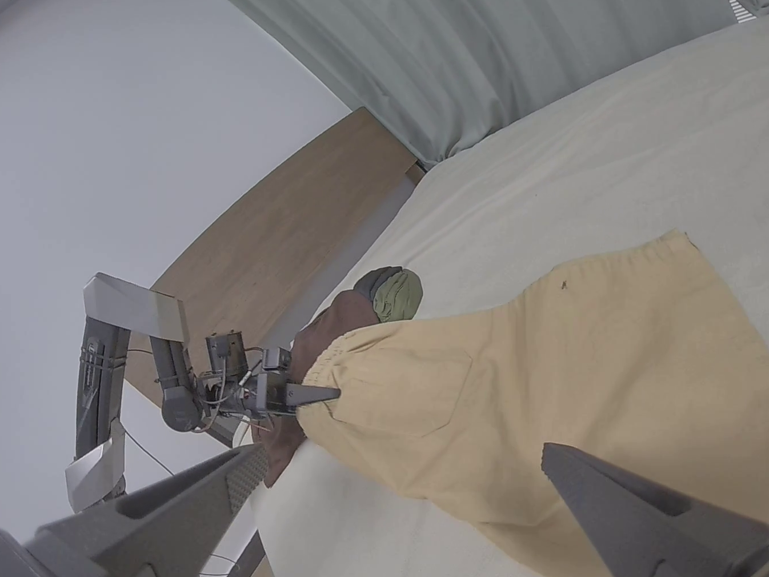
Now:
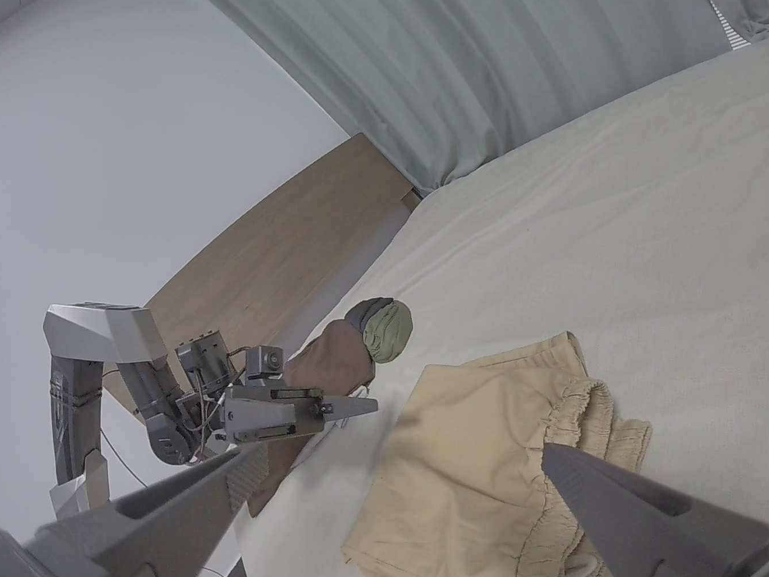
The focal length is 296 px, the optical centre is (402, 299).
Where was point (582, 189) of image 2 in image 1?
[590, 154]
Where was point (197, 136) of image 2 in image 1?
[198, 116]
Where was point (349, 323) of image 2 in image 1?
[359, 292]
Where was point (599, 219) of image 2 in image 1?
[607, 182]
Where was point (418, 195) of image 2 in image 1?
[422, 167]
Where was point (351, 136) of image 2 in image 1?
[353, 110]
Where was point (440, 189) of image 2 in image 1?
[445, 161]
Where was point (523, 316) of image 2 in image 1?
[535, 276]
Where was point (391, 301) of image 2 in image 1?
[399, 269]
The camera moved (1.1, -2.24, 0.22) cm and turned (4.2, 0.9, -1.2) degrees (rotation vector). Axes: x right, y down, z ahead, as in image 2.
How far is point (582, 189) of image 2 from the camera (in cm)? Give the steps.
In image 1: (590, 154)
Lens distortion: too large to triangulate
Estimated depth ~ 48.5 cm
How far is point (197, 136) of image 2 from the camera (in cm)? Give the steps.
In image 1: (198, 116)
Lens distortion: too large to triangulate
Estimated depth ~ 96.8 cm
